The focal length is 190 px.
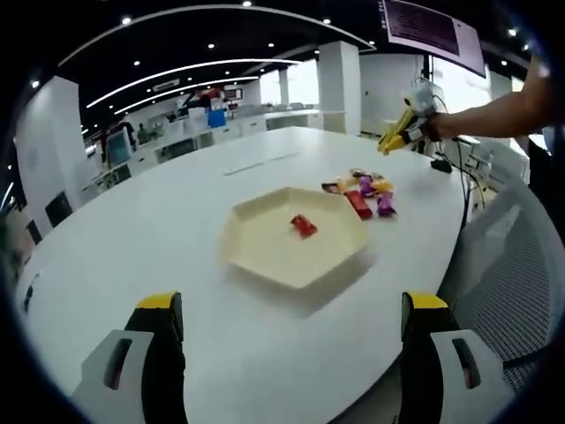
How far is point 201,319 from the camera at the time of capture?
0.173 meters

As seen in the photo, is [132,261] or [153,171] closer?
[132,261]

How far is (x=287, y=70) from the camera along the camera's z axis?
4884 mm

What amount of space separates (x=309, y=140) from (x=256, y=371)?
0.885m

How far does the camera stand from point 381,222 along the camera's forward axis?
300mm

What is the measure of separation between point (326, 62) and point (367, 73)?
46.55 inches

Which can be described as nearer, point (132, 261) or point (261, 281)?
point (261, 281)

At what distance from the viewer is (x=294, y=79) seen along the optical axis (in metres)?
4.893

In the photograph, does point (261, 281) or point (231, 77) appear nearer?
point (261, 281)

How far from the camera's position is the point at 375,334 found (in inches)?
5.82

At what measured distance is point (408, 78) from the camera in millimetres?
2810

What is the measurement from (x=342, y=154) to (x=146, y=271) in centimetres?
67.1

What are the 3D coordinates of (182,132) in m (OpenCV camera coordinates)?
(-1.359, -1.027, 1.900)

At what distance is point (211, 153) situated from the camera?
832 millimetres

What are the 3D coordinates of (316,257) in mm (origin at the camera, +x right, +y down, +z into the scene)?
(35, 57, 242)

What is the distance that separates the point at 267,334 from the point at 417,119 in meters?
0.509

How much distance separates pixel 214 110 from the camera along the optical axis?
2.106 m
